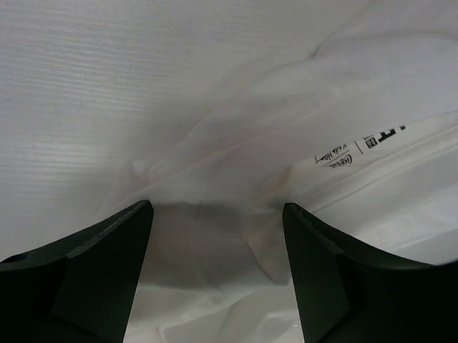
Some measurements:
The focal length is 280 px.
1. Does the label at <358, 146> appear on the left or right relative to the tool tip?
right
2. How far does the arm still need to advance before the fingertips are even with the label at <358, 146>? Give it in cm. Round it. Leave out the unit.
3
